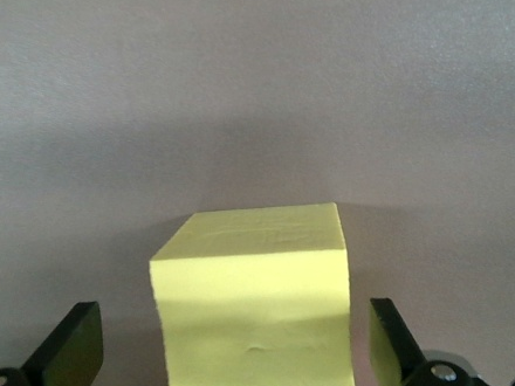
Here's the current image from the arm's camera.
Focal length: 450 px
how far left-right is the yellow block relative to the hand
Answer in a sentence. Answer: The left/right displacement of the yellow block relative to the tool tip is 0.6 centimeters right.
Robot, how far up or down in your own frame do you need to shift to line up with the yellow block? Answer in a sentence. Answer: In the gripper frame, the vertical correction needed to align with the yellow block is 2.1 centimeters up.
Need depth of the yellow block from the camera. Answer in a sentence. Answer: Looking through the camera, the yellow block is about 13.5 centimeters away.
